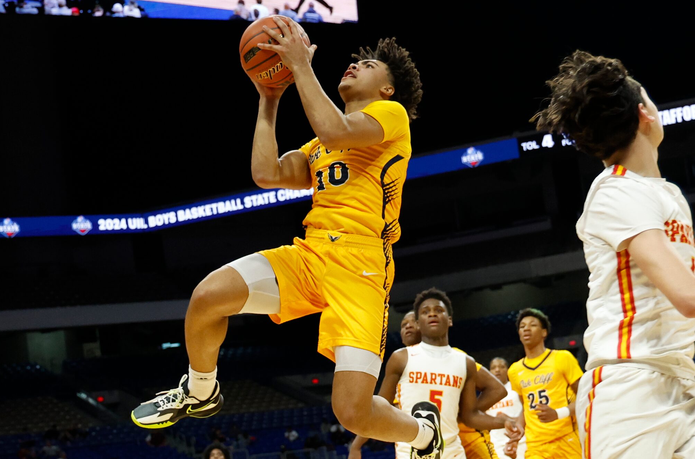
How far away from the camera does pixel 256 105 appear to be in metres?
29.4

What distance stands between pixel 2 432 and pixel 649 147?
2495 centimetres

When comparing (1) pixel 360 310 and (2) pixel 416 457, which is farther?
(2) pixel 416 457

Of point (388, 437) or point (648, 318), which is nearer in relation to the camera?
point (648, 318)

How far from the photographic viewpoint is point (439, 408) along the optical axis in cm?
767

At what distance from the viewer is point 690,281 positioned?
9.50ft

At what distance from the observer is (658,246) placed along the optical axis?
300 cm

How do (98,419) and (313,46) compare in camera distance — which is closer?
(313,46)

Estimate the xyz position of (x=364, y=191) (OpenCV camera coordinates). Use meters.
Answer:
(0.09, -0.20, 5.11)

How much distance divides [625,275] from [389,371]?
495cm

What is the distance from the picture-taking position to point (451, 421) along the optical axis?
7.64 meters

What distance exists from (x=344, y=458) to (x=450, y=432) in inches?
558

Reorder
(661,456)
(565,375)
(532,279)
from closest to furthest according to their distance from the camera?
(661,456) < (565,375) < (532,279)

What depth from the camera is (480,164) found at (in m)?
25.1

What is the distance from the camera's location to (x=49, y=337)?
30725 millimetres

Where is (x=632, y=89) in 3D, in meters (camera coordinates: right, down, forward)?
(0.99, -0.49, 3.31)

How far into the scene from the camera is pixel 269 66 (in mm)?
5251

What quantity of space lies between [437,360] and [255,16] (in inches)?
649

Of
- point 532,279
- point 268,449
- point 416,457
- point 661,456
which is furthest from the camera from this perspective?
point 532,279

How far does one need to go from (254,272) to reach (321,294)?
15.0 inches

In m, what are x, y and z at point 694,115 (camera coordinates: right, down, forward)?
(8.32, -2.73, 22.69)

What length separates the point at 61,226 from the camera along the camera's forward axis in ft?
87.0

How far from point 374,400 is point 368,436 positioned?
0.19 metres
